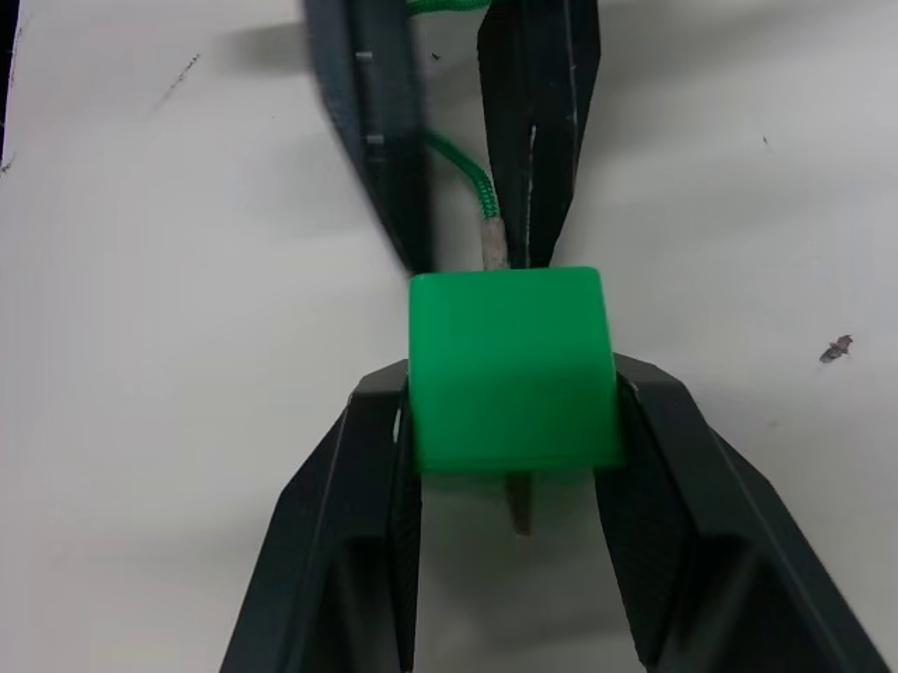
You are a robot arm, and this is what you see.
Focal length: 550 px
[request] In the real world, how wide is the block at x=512, y=384 in centimeters?
[reply] 2.8 centimeters
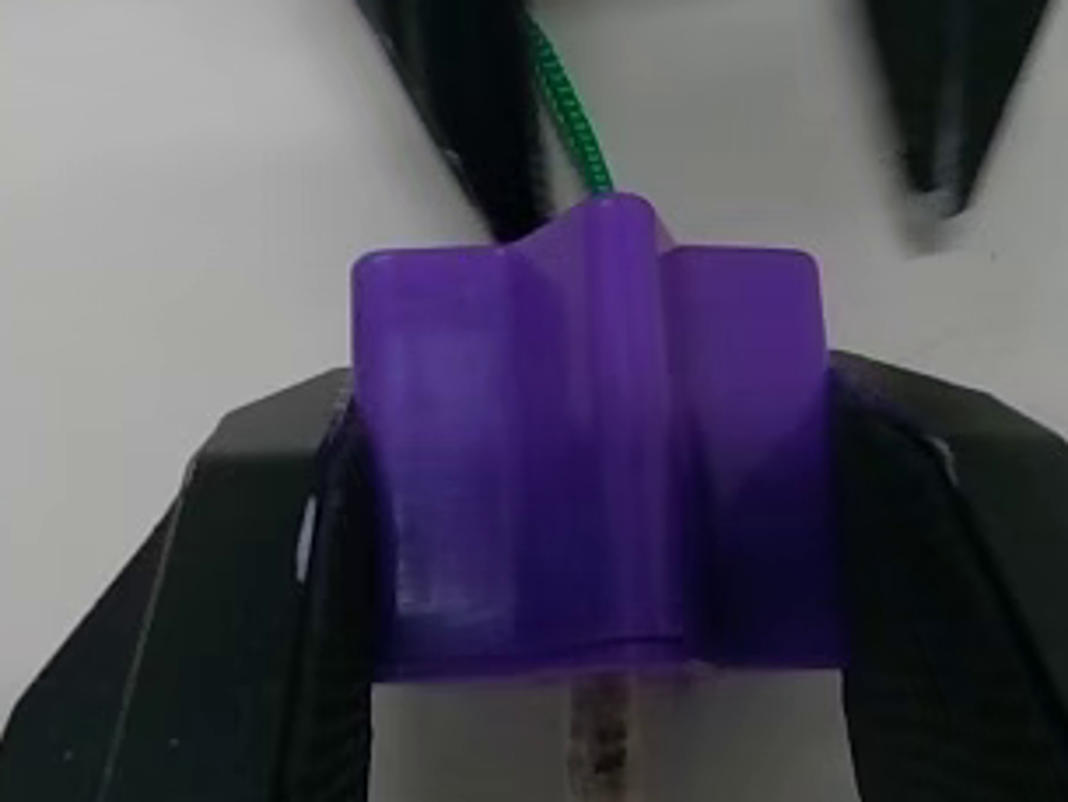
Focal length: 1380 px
[request] In the real world, how wide is the purple block at x=593, y=404 in centimeters?
[reply] 2.9 centimeters
